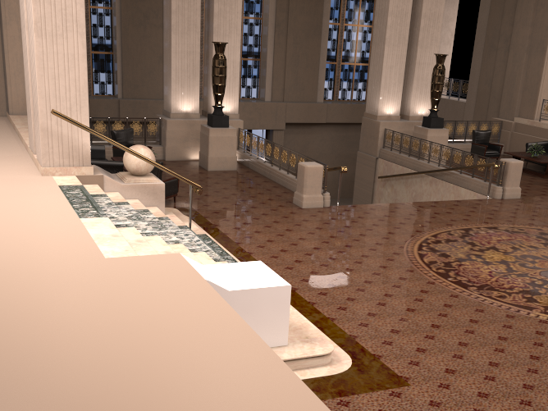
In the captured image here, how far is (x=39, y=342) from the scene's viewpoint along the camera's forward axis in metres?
5.25

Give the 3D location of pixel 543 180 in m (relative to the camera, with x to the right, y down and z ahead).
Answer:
(6.77, -0.61, 18.25)

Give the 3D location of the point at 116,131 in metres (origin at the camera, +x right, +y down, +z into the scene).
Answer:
(-3.47, -1.59, 16.40)

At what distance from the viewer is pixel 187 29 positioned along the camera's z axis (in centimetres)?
1770

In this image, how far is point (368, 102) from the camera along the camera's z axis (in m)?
20.7

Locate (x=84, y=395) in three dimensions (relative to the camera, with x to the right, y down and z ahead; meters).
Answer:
(-1.21, 1.20, 4.51)

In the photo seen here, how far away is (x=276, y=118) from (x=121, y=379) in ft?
71.2

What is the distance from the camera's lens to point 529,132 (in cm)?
2133

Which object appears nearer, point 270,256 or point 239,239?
point 270,256

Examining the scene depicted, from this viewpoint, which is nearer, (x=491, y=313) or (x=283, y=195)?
(x=491, y=313)

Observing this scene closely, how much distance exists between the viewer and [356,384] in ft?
22.7

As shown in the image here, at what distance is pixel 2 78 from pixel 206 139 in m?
4.54

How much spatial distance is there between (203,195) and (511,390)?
8.66 meters

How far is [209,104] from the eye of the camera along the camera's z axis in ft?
60.7

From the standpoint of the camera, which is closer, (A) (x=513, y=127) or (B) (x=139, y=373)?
(B) (x=139, y=373)

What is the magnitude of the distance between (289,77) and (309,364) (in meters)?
20.0

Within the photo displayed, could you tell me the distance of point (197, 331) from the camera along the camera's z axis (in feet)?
18.3

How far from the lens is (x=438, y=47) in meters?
20.5

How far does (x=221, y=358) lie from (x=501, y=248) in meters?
8.02

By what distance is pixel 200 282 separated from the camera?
6.70m

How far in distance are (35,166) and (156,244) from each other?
3.74 metres

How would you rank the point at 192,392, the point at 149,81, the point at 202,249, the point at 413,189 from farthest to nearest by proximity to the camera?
the point at 149,81
the point at 413,189
the point at 202,249
the point at 192,392

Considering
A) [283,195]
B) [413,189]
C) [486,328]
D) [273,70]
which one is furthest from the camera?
[273,70]
